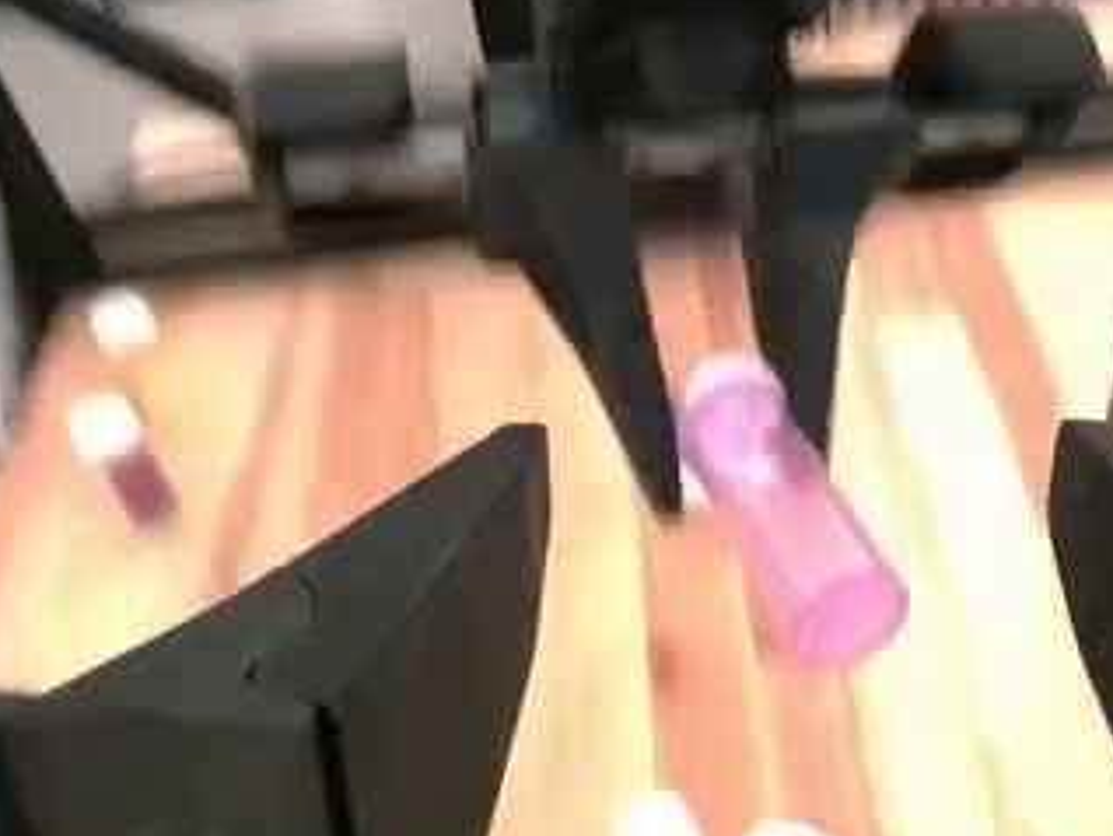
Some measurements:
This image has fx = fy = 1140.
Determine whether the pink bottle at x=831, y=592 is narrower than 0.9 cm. no
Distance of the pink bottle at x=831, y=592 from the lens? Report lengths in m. About 0.191 m.
